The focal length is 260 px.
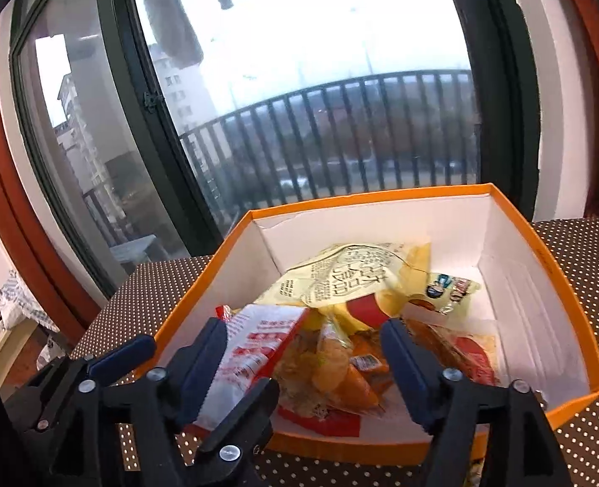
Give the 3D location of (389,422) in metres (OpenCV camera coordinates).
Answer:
(0.074, 0.147, 0.167)

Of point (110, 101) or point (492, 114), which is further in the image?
point (110, 101)

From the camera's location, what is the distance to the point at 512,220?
0.18 meters

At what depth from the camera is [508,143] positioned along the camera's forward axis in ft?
1.25

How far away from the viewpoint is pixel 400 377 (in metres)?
0.08

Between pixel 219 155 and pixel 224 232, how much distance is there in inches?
9.38

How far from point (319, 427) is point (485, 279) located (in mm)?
246

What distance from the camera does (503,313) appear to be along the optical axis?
0.626 feet

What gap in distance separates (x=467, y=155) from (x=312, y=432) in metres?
0.58

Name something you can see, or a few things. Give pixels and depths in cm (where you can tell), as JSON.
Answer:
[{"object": "dotted tablecloth", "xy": [591, 253]}, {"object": "yellow bag", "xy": [347, 278], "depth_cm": 20.0}]

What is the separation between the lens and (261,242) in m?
0.34

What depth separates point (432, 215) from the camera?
0.26m

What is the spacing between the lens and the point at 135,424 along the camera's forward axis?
0.156ft

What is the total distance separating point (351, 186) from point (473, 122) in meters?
0.33

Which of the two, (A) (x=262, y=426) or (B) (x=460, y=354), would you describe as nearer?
(A) (x=262, y=426)

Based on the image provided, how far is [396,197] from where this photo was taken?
0.868ft

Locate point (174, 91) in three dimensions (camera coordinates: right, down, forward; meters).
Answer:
(-0.313, -0.383, 0.509)

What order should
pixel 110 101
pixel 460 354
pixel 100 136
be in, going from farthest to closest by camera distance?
pixel 100 136, pixel 110 101, pixel 460 354
